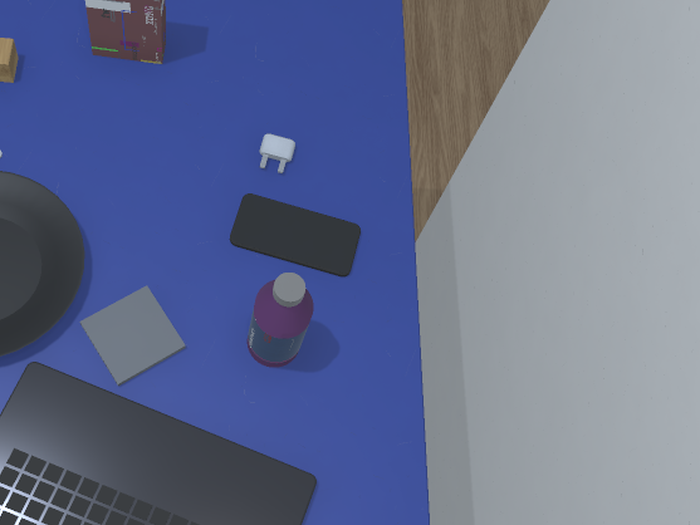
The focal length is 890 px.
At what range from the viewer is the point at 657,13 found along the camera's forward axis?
94.9 centimetres

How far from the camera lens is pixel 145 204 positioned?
3.322 ft

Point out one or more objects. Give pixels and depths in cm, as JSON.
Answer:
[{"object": "laptop", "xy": [111, 499], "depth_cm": 85.9}, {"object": "box", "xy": [126, 3], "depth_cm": 99.7}, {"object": "charger", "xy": [277, 150], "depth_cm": 105.6}, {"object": "tile", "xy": [132, 335], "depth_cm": 93.7}]

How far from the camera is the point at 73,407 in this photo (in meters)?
0.890

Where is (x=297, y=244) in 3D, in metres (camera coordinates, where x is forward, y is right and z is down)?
(1.016, -0.060, -0.021)

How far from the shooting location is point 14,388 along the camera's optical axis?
2.916ft

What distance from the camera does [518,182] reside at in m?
1.328

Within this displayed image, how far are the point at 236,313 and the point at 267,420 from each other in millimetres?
124

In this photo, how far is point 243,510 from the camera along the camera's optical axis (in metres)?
0.879

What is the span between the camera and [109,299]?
3.141 ft

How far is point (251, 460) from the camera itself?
2.955ft

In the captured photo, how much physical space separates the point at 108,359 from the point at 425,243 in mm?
1020

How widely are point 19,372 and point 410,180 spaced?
0.501m

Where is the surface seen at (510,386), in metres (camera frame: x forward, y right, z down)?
(1.308, 0.232, 0.179)
